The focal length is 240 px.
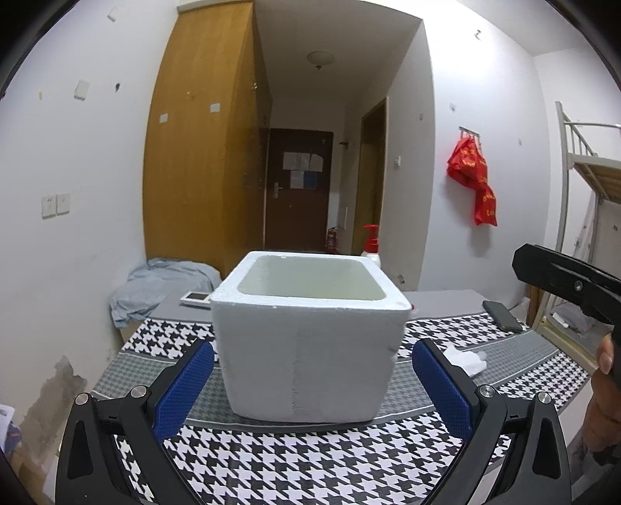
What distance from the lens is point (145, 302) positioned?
951mm

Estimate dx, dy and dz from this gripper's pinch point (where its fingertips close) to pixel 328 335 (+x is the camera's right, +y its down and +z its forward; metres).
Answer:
(0.014, 0.020, 0.068)

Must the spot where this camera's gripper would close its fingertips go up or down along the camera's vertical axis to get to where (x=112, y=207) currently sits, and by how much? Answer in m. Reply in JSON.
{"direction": "up", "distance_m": 0.374}

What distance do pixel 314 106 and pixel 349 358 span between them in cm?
418.1

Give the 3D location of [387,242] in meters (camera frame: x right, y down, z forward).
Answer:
(0.658, -0.243, 2.003)

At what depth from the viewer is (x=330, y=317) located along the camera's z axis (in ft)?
0.633

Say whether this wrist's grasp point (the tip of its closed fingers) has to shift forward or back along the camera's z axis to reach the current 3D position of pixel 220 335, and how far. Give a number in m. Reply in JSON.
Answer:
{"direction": "forward", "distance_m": 0.068}

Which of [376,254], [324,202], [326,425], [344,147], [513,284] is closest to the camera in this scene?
[326,425]

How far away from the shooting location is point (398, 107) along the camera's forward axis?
5.306 feet

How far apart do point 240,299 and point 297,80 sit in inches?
134.86

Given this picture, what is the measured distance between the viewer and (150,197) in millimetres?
1232

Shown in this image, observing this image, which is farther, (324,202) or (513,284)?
(324,202)

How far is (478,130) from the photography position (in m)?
1.179

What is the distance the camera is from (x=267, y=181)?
143.86 inches

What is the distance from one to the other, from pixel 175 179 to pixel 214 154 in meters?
0.296

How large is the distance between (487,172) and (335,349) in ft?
6.004

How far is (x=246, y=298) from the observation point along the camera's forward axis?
198 mm

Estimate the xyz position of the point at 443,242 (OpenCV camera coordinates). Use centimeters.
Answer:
(87.6, -18.3, 141.6)

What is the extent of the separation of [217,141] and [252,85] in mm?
911

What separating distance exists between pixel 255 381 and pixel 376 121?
2.822 meters

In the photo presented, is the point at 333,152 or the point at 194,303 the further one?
the point at 333,152

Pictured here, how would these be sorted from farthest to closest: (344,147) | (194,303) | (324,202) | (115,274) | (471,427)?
(324,202)
(344,147)
(115,274)
(194,303)
(471,427)

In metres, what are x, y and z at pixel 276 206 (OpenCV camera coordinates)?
(-0.585, -1.054, 3.794)

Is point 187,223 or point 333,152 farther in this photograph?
point 333,152

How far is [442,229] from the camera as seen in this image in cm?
138.5

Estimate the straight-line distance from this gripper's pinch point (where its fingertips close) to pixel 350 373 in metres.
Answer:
0.112

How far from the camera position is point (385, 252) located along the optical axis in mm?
2056
